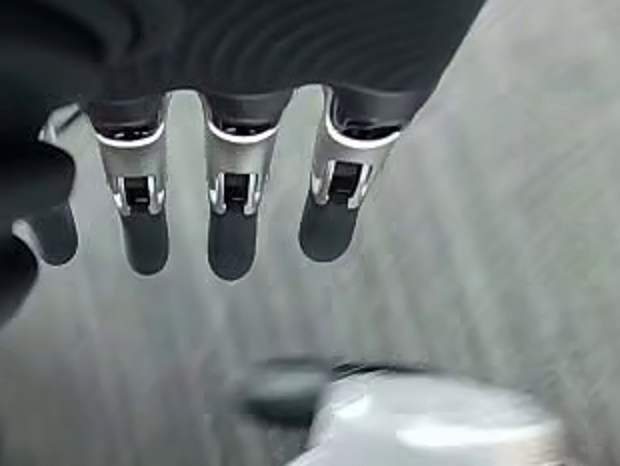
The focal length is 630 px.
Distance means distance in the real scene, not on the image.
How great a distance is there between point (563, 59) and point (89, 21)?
0.63 metres

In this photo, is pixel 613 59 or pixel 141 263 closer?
pixel 141 263

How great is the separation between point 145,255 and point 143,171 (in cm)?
3.5

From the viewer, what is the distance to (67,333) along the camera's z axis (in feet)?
2.08

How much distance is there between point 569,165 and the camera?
621 mm

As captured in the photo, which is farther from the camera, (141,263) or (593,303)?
(593,303)

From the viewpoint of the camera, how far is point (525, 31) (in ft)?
2.13

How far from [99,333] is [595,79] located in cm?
50.8

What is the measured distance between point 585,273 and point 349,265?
0.635ft

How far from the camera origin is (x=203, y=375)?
0.61 meters

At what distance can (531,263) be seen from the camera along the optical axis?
0.61 m

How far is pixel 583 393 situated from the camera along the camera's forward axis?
580mm

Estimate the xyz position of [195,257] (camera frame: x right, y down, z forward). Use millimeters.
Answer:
(-116, 23, 638)

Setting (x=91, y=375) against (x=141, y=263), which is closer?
(x=141, y=263)

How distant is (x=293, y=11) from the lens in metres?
0.08

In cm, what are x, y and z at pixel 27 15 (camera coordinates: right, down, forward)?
(-2.5, -2.0, 5.7)

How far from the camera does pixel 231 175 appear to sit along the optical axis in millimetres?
166

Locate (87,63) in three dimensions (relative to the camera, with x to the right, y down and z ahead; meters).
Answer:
(-0.024, -0.018, 0.068)

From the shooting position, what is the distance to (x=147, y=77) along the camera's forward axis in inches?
3.45

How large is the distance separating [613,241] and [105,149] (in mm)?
543

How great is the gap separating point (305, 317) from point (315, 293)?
2.5 cm
